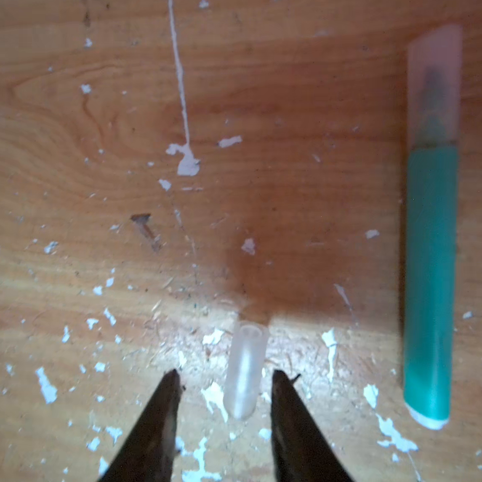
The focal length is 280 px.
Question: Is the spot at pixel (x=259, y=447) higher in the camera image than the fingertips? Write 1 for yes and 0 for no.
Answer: 0

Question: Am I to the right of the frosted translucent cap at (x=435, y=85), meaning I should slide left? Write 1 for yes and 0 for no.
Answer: 0

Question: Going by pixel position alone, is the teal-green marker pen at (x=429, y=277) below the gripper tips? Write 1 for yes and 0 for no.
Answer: 0

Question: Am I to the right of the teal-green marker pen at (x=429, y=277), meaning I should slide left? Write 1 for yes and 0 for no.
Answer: 0

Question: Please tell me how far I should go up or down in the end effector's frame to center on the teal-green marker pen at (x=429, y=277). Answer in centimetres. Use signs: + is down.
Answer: -2.6

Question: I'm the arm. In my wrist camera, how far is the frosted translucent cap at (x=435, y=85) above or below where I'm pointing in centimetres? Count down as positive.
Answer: -8.4

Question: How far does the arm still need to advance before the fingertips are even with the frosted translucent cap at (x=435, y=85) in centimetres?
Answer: 4.4

